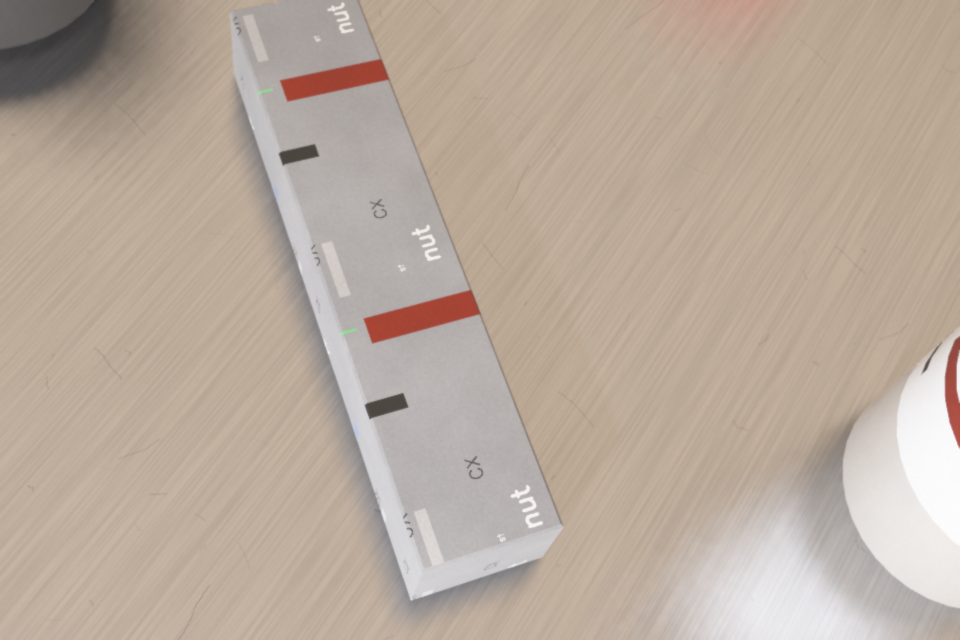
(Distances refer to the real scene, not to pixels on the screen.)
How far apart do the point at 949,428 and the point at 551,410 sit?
11.9 centimetres

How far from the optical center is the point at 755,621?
0.377m

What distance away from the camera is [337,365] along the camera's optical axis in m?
0.381

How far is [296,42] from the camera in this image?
39.9cm

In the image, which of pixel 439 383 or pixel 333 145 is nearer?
pixel 439 383

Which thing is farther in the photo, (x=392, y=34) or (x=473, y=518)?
(x=392, y=34)

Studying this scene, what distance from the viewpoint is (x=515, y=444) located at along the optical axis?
0.353m

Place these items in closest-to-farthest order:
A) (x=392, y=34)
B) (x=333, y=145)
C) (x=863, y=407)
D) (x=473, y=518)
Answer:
(x=473, y=518) → (x=333, y=145) → (x=863, y=407) → (x=392, y=34)

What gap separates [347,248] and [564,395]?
3.31 inches

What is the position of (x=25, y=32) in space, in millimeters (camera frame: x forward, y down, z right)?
(416, -94, -149)

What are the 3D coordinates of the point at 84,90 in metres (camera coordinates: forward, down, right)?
(0.422, -0.076, -0.132)

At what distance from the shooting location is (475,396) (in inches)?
14.06

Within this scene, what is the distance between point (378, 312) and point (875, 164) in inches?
7.88

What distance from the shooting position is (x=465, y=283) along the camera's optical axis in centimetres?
37.2

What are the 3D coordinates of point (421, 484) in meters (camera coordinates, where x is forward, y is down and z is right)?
(0.344, 0.045, -0.016)

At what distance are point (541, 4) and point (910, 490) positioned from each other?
8.59 inches

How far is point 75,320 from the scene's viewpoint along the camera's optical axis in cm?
38.7

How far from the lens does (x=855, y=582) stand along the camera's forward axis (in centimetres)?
38.6

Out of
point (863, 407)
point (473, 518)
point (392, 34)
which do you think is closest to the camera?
point (473, 518)

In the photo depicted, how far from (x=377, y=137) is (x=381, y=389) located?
8.3 cm

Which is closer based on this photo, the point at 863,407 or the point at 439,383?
the point at 439,383

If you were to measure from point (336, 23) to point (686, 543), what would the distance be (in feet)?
0.645

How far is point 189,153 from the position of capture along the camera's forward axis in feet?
1.369
